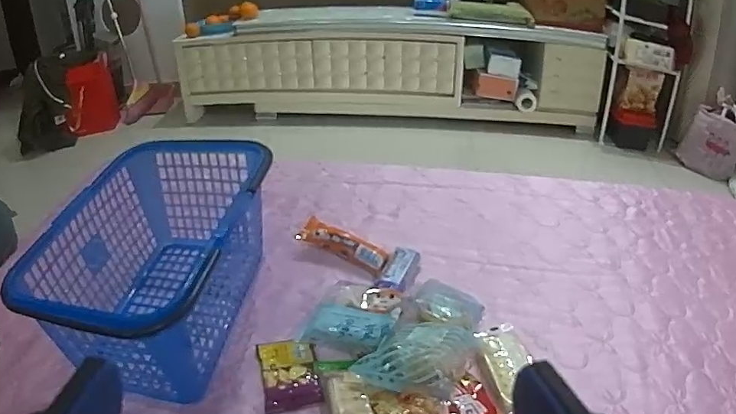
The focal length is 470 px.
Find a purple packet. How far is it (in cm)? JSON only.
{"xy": [288, 378], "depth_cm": 36.5}
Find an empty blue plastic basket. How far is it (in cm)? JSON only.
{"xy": [147, 259], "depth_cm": 49.1}
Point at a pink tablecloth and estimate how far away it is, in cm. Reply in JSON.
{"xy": [621, 282], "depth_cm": 42.2}
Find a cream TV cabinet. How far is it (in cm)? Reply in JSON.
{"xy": [392, 68], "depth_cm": 158.0}
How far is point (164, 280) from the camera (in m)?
0.479
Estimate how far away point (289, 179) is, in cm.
61.3
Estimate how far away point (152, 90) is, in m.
2.040
